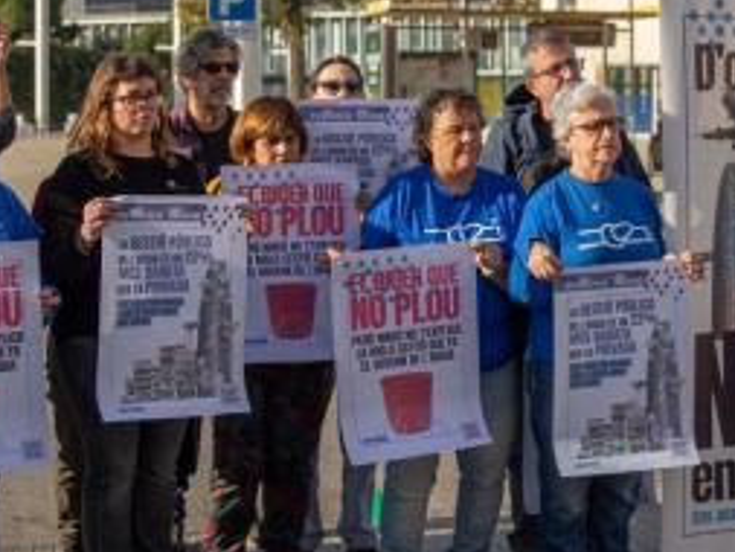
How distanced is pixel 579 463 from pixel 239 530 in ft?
4.34

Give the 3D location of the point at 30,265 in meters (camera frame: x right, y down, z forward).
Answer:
(-1.11, -0.04, 5.75)

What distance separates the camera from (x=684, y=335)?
5.98 meters

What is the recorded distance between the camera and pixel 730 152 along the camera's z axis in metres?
6.07

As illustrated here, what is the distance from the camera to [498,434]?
619 cm

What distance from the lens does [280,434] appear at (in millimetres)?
6583

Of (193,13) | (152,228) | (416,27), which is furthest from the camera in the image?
(193,13)

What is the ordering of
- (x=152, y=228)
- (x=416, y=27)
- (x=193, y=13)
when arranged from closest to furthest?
(x=152, y=228) → (x=416, y=27) → (x=193, y=13)

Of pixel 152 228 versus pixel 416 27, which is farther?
pixel 416 27

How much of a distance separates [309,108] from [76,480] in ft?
6.45

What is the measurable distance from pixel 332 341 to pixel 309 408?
372mm

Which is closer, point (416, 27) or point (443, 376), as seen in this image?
point (443, 376)

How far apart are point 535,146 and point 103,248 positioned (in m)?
1.93

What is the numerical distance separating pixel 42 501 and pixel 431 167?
328 cm

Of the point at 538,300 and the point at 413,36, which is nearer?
the point at 538,300

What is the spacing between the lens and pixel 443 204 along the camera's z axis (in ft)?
20.2

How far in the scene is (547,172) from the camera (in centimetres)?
649

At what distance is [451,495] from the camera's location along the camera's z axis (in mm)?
8345

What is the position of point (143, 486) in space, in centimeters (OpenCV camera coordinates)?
(-76, 72, 596)

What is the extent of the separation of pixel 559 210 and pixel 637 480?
1104 millimetres

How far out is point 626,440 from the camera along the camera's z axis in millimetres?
5925

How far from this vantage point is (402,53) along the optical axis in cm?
2106

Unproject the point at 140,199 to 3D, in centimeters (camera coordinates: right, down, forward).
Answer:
(-76, -27, 576)
